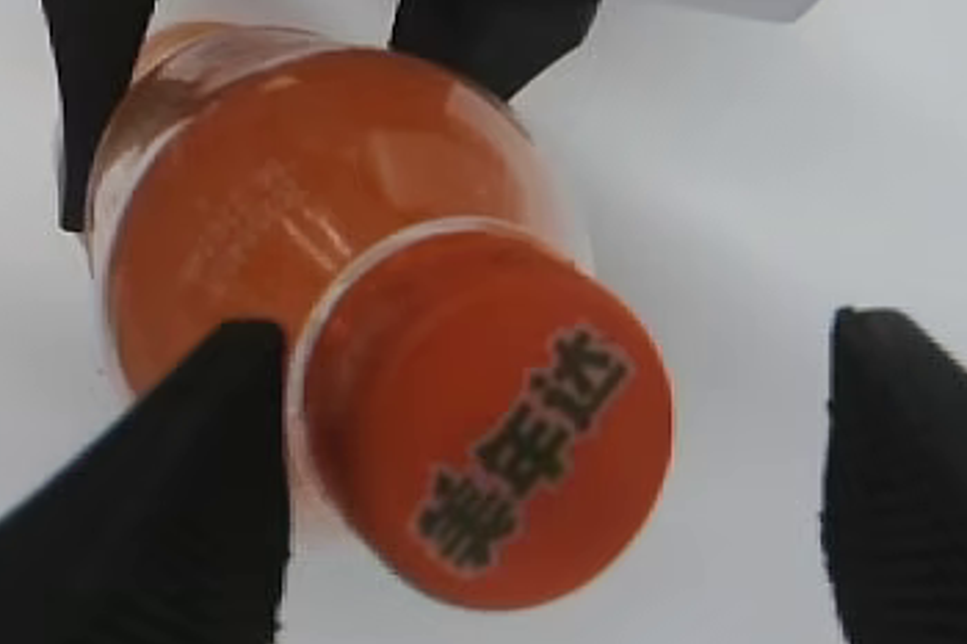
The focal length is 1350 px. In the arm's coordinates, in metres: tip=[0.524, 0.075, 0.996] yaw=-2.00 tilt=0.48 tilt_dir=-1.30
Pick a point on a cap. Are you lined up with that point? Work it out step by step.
Cap: pixel (498, 413)
Where the gripper would land: (568, 423)
Error right in the image ≈ -0.009 m
Error up in the image ≈ 0.005 m
Image right, in the arm's axes = (cos(yaw), sin(yaw)) = (cos(-2.00), sin(-2.00)) = (-0.416, -0.909)
Image up, in the arm's axes = (-sin(yaw), cos(yaw)) = (0.909, -0.416)
Move = error right × image right + error up × image up = -0.009 × (-0.416, -0.909) + 0.005 × (0.909, -0.416) = (0.008, 0.006) m
New position = tip + move = (0.524, 0.075) + (0.008, 0.006) = (0.532, 0.081) m
Length of the move = √(0.008² + 0.006²) = 0.010 m
Lined up (within 0.02 m)? 0.010 < 0.02, so yes
